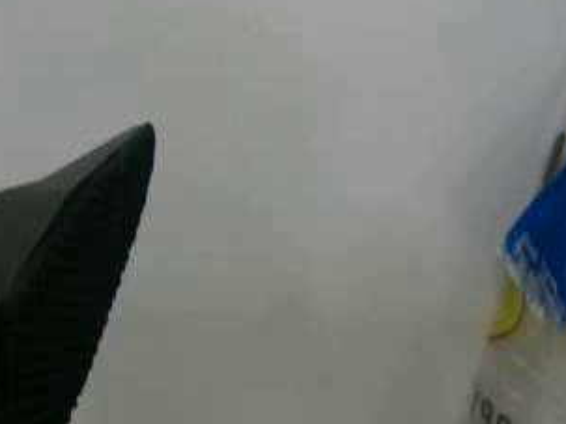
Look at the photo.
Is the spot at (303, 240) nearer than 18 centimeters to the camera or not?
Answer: No
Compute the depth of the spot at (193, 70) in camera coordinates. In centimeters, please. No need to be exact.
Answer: Around 35 centimeters
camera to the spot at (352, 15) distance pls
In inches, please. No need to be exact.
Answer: Around 14 inches
